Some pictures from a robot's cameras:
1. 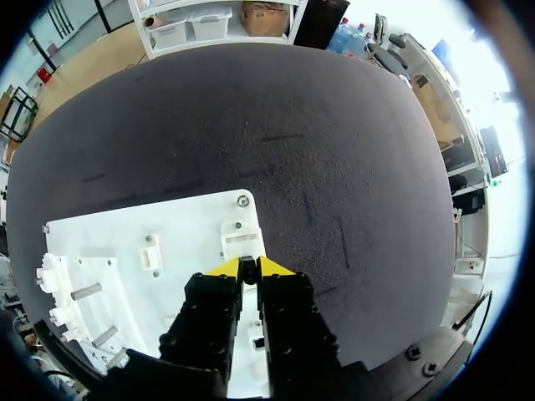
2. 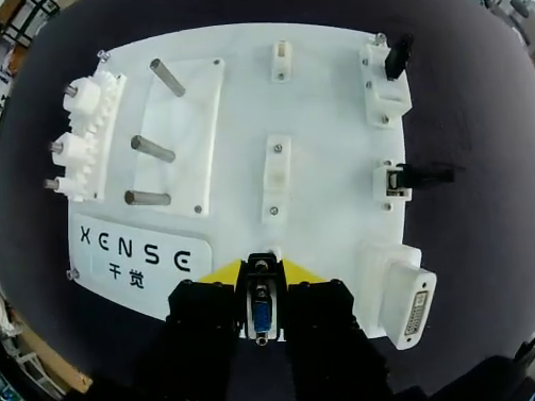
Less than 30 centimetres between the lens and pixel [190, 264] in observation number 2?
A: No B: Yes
B: Yes
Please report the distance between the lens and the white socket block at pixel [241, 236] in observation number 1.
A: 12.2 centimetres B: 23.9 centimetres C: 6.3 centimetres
A: 12.2 centimetres
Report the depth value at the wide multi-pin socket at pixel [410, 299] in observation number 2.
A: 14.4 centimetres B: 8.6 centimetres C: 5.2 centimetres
B: 8.6 centimetres
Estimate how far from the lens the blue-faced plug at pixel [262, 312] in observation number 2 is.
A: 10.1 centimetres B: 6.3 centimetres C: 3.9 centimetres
A: 10.1 centimetres
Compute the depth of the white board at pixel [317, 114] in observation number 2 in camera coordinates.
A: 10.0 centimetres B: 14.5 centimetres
B: 14.5 centimetres
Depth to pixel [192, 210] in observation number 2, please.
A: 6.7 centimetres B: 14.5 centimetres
B: 14.5 centimetres
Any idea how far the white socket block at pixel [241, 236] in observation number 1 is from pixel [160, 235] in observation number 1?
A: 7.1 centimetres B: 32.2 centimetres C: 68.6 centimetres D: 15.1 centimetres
A: 7.1 centimetres
